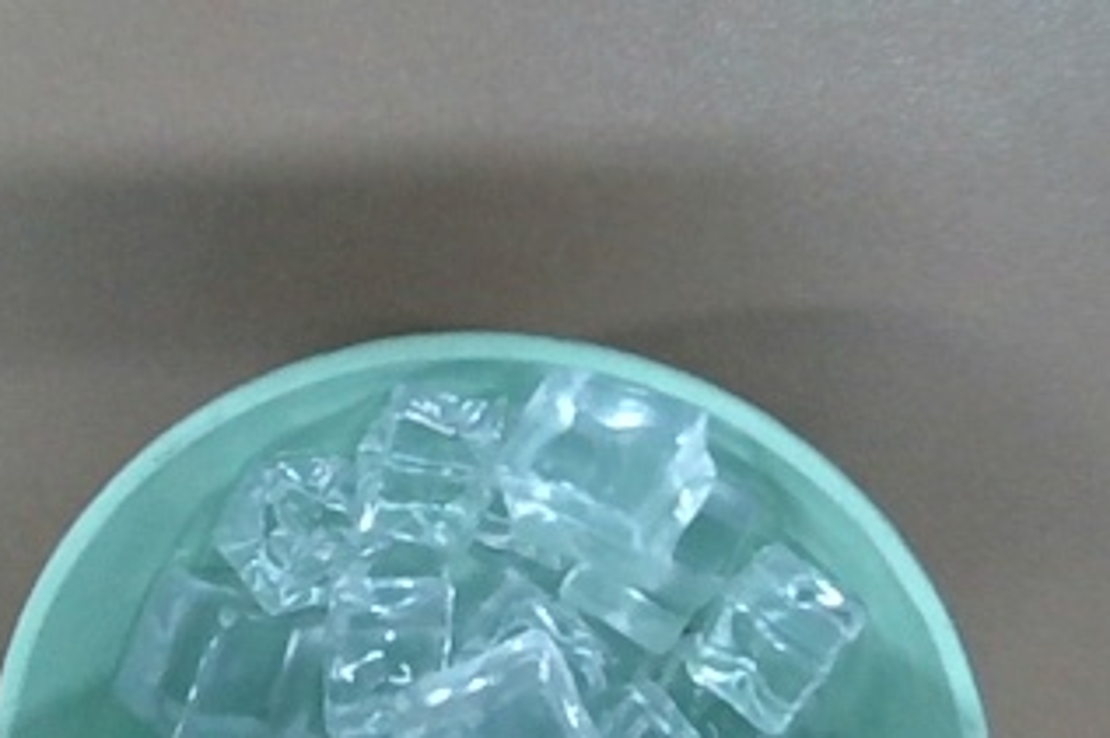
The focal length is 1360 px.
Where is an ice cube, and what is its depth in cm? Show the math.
Location: (607, 466)
Edges: (501, 449), (702, 499)
Span in pixels = √((702 − 501)² + (499 − 449)²) = 207 px
Actual span ≈ 3.0 cm
Depth = focal length × actual span / span in pixels = 1360 × 3.0 / 207 = 19.7 cm
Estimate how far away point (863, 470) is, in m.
0.226
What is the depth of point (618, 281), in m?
0.222
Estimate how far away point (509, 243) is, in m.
0.221
